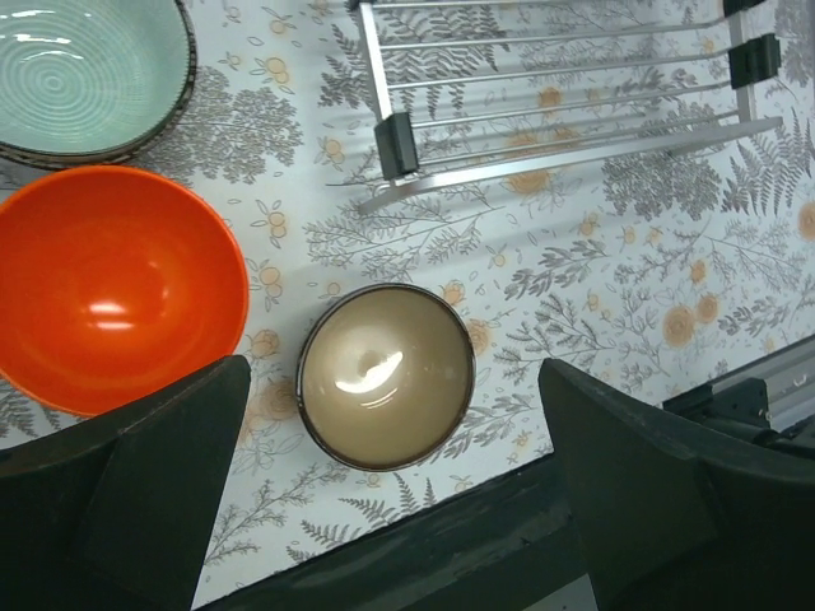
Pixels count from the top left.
Q: If the right half of the photo were blacked out, could you still see the part of the red-orange bowl at column 108, row 298?
A: Yes.
Q: To tow the pale blue-green bowl at column 83, row 77 further from the centre of the photo, which side of it should the rope be tied to, right or left?
A: Left.
